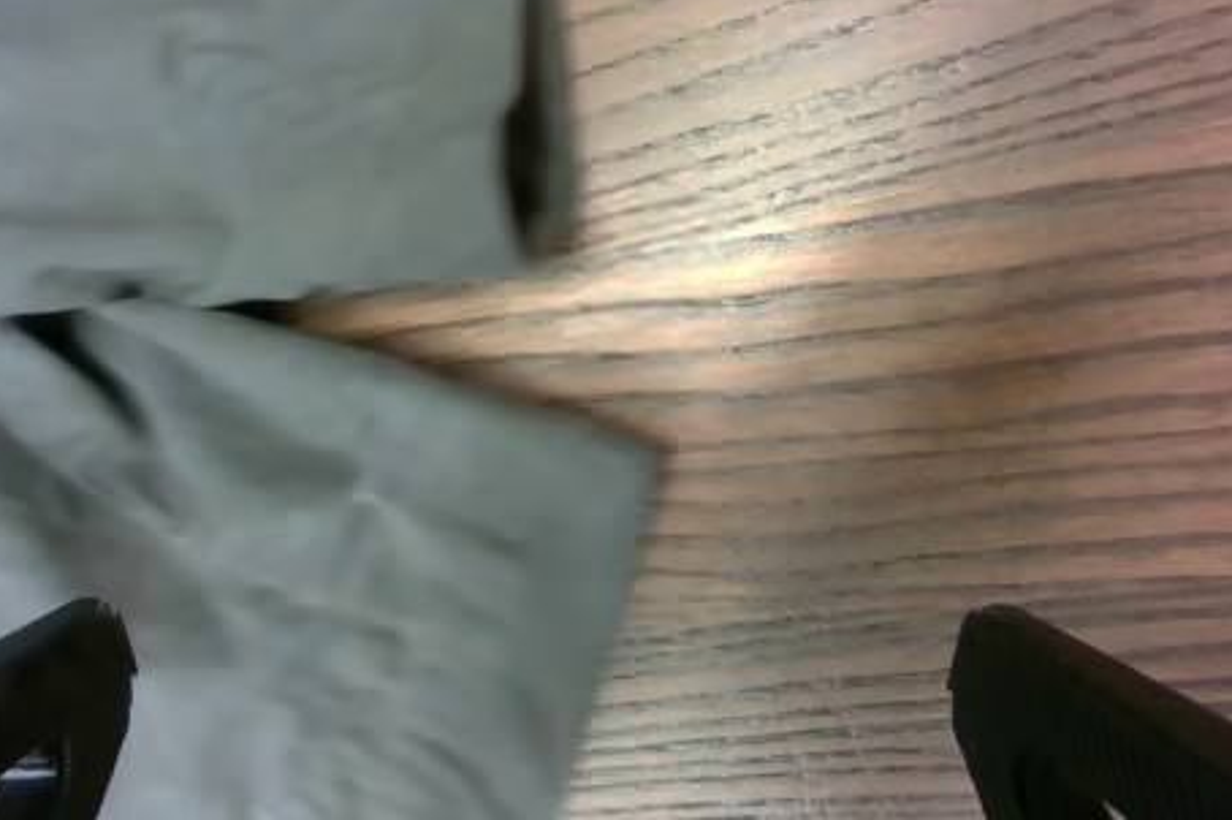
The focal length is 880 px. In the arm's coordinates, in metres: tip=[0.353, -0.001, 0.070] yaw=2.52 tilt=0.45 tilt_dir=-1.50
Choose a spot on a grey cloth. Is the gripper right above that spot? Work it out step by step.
Grey cloth: at (99, 77)
Spot straight below the gripper: (662, 474)
Offset right in the picture: about -0.132 m
Offset up in the picture: about 0.083 m
Picture right, in the arm's axes = (cos(yaw), sin(yaw)) = (cos(2.52), sin(2.52)) = (-0.813, 0.582)
Picture up, in the arm's axes = (-sin(yaw), cos(yaw)) = (-0.582, -0.813)
Move = offset right * picture right + offset up * picture up = -0.132 * (-0.813, 0.582) + 0.083 * (-0.582, -0.813) = (0.059, -0.144) m
Goal = tip + move = (0.353, -0.001) + (0.059, -0.144) = (0.412, -0.145) m
Length of the move = sqrt(0.059^2 + (-0.144)^2) = 0.156 m
Lined up (within 0.02 m)? 0.156 >= 0.02, so no
